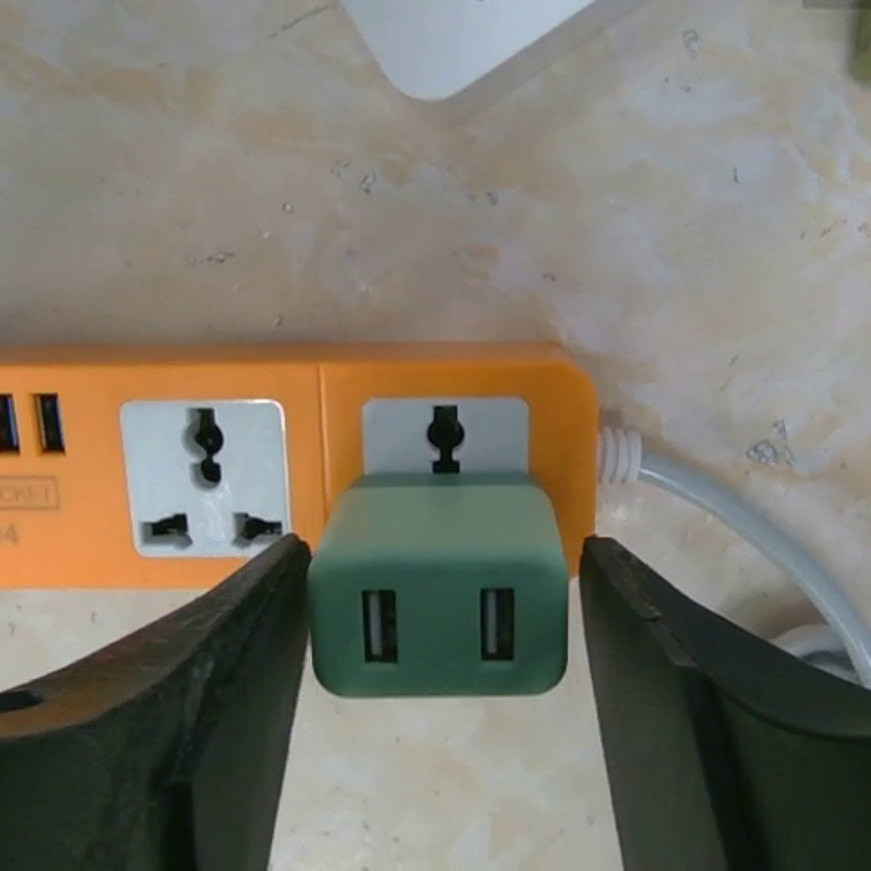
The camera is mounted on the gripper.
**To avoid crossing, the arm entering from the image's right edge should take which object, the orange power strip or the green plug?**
the green plug

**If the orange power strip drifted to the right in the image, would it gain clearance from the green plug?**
no

